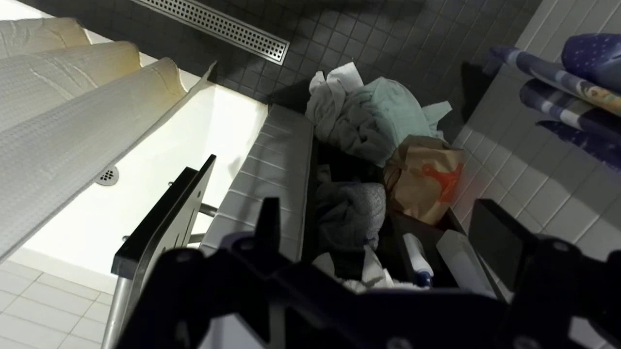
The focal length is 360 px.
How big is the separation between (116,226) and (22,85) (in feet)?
2.634

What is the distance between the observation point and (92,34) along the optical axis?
103.9 cm

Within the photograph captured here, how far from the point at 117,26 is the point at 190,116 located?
1.044ft

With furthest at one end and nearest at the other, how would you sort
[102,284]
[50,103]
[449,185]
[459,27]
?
[102,284] > [459,27] > [449,185] > [50,103]

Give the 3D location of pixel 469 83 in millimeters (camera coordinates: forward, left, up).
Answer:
(1067, -475, 273)

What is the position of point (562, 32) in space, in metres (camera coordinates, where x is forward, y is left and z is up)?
(0.852, -0.601, 0.340)

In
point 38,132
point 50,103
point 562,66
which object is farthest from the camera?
point 50,103

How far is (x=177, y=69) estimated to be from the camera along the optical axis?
1.074 m

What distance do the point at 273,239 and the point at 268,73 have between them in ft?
3.305

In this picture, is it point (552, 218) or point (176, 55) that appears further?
point (176, 55)

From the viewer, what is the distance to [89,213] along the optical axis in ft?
4.354

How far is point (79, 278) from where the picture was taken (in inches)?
56.35

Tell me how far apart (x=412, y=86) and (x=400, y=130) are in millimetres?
140

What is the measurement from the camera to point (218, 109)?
1.126 meters

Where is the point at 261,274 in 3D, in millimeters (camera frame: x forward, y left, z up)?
(99, 14, -28)

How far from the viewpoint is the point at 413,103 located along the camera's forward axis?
107.0cm

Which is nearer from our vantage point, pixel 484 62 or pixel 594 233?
pixel 594 233

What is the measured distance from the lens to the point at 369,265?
1.887 ft

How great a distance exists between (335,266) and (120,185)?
3.302 ft

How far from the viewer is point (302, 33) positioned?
3.354ft

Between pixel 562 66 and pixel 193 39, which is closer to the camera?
pixel 562 66

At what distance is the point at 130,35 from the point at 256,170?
2.237 ft

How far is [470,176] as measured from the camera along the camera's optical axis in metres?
0.944
